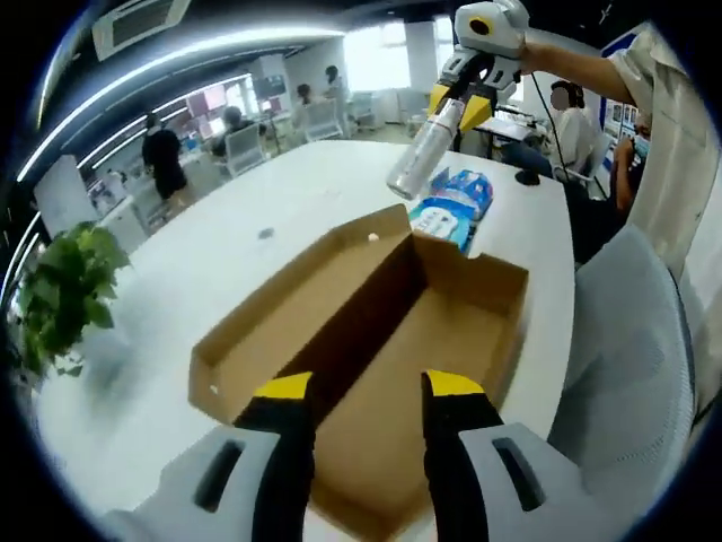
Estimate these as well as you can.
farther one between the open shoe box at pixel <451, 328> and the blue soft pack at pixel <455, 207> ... the blue soft pack
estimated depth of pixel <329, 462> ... 18 cm
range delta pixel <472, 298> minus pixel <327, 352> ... 8 cm
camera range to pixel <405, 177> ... 20 cm
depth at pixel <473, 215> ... 42 cm
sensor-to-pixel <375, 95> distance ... 400 cm
